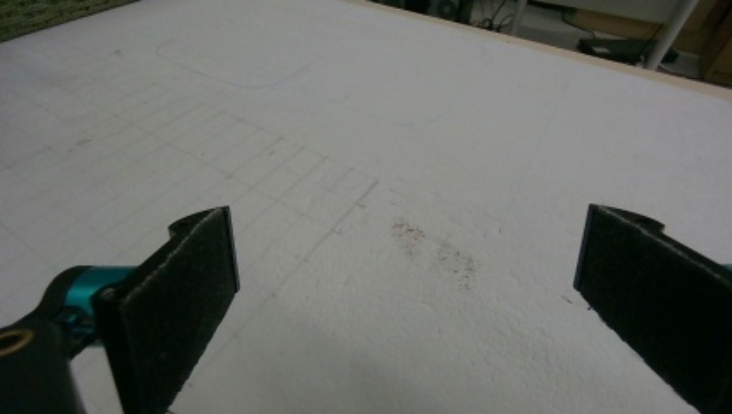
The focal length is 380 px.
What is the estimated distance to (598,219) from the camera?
8.8cm

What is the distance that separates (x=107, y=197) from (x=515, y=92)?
30.6 centimetres

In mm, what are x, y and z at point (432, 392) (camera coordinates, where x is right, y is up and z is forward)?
(26, -73, 146)

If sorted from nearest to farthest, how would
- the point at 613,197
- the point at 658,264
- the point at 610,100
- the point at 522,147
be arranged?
1. the point at 658,264
2. the point at 613,197
3. the point at 522,147
4. the point at 610,100

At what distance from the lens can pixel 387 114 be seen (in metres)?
0.284

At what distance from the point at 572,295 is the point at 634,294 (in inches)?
4.37

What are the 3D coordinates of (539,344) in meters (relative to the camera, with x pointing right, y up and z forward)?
(0.075, -0.059, 0.161)

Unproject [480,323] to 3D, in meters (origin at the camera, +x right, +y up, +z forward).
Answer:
(0.051, -0.052, 0.167)

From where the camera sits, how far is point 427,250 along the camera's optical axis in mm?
195

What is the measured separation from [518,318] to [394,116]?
0.171 metres

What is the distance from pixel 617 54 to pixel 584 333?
215.1cm

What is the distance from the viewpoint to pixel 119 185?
0.222 metres

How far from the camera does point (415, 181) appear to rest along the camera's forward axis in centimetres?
23.2

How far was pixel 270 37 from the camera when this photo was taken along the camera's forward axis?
381 millimetres

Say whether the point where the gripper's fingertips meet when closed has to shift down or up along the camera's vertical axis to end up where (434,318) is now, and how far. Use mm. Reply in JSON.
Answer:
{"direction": "down", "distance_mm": 44}

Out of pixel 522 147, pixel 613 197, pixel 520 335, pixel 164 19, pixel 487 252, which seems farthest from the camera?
pixel 164 19

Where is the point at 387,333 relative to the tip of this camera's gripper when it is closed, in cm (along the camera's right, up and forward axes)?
(0.1, -4.9, 5.0)

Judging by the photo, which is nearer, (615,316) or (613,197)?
(615,316)

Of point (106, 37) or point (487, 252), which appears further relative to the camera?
point (106, 37)

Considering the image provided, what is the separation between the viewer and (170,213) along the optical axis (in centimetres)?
20.7

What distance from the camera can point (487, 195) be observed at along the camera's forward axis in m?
0.225

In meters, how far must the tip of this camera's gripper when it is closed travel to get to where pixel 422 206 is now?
0.108

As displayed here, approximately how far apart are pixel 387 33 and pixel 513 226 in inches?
10.87

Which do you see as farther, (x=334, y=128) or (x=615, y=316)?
(x=334, y=128)

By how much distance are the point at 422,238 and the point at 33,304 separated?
0.603ft

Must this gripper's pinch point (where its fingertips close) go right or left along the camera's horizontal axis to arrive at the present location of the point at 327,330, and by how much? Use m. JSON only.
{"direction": "left", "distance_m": 0.026}

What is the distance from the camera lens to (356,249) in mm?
194
